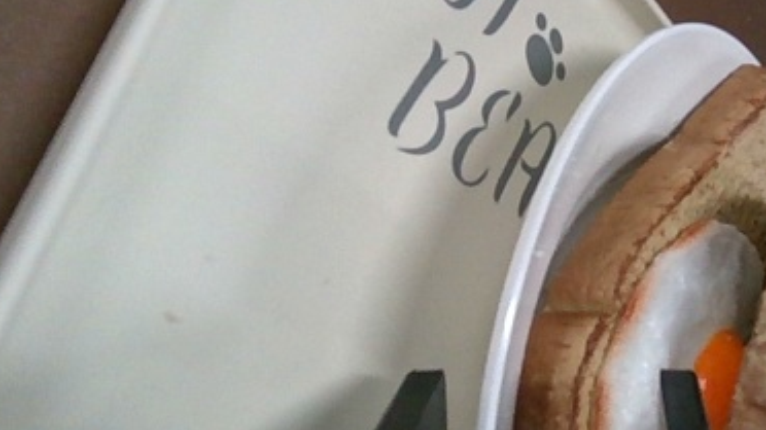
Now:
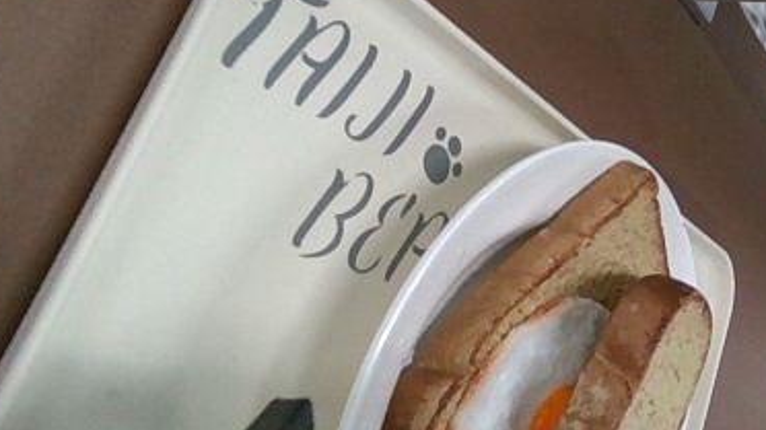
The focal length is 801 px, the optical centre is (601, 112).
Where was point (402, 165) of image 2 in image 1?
[504, 52]
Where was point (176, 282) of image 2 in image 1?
[248, 157]
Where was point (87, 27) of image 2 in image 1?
out of view
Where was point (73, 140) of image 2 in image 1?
out of view
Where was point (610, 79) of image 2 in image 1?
[694, 0]
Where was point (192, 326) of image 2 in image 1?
[272, 224]
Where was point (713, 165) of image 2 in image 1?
out of view
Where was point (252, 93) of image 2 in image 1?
out of view
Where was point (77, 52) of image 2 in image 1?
out of view
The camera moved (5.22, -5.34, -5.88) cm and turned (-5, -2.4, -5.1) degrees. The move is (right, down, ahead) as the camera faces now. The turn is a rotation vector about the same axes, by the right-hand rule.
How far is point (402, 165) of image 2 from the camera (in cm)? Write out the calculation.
In image 1: (504, 52)
Lens distortion: small
With the camera's turn undone = (504, 52) rotated by (5, 2.4, 5.1) degrees = (546, -25)
Shift in y = -25 - 165 = -190 px
Pixels from centre = -25 - 112 = -137 px
Depth = (focal length · move down - pixels from centre · move ahead) / shift = (801 · (-5.34) - (-137) · (-5.88)) / (-190) = (-4277.34 - 805.56) / (-190) = -5082.9 / (-190) = 26.8 cm
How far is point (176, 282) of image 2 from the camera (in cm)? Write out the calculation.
In image 1: (248, 157)
Lens distortion: small
With the camera's turn undone = (248, 157) rotated by (5, 2.4, 5.1) degrees = (288, 57)
Shift in y = 57 - 282 = -225 px
Pixels from centre = 57 - 112 = -55 px
Depth = (focal length · move down - pixels from centre · move ahead) / shift = (801 · (-5.34) - (-55) · (-5.88)) / (-225) = (-4277.34 - 323.4) / (-225) = -4600.74 / (-225) = 20.4 cm
